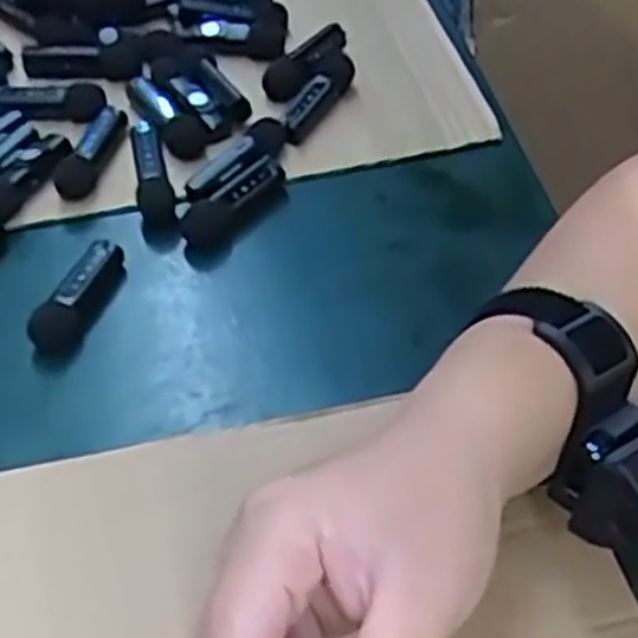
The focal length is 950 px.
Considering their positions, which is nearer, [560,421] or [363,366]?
[560,421]

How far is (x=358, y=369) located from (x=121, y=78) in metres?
0.233

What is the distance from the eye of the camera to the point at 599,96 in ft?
2.518

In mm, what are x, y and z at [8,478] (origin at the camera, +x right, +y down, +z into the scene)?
(-127, 65, 386)

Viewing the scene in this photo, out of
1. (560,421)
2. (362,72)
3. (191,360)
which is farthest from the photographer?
(362,72)

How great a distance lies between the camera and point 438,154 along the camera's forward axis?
0.515 meters

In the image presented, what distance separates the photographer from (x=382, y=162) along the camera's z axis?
0.509 meters

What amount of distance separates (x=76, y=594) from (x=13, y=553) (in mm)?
30

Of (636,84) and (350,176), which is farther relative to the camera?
(636,84)

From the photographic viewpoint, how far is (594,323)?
345 millimetres

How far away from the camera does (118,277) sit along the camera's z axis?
46.0 centimetres

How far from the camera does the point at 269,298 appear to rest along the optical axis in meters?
0.457

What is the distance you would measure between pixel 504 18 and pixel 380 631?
59.6 centimetres

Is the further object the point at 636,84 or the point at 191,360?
the point at 636,84

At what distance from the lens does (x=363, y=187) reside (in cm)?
50.3

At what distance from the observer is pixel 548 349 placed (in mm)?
333

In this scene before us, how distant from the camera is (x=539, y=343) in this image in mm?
334

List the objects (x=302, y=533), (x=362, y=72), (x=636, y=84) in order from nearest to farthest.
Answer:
1. (x=302, y=533)
2. (x=362, y=72)
3. (x=636, y=84)

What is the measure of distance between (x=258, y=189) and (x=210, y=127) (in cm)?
5.4

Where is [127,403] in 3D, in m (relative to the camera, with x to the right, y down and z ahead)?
(-0.084, 0.037, 0.415)

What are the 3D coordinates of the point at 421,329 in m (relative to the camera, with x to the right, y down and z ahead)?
(0.049, 0.005, 0.449)

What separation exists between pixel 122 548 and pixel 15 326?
0.129 m

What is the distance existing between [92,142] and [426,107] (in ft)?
0.596
